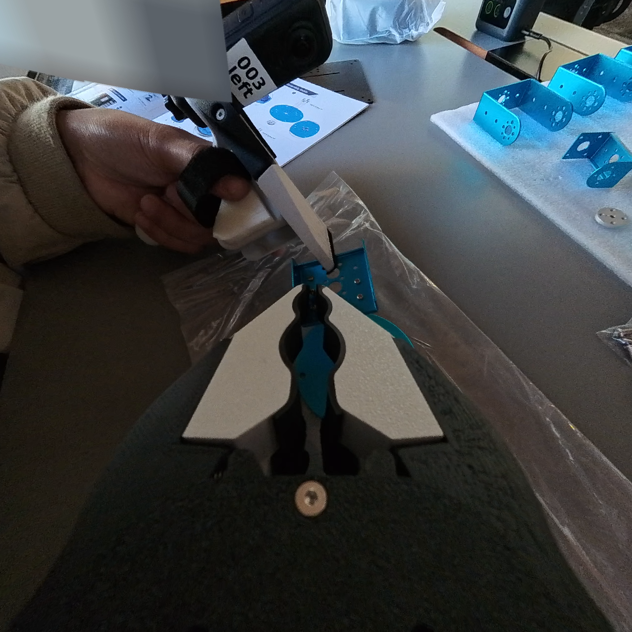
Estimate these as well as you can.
The nearer to the camera, of the surface at column 585, row 103 and the blue round disc at column 314, row 369, is the blue round disc at column 314, row 369.
The vector from the blue round disc at column 314, row 369 to the grey table at column 427, row 205 has a length of 18 cm.
The range from the camera to the grey table at column 427, row 205 is 24 cm.
Between the silver round flange at column 612, row 216 and the blue metal bracket at column 345, row 283, the object deeper in the scene is the silver round flange.
From the lens, the white foam sheet at column 541, row 172 is about 24 cm away.
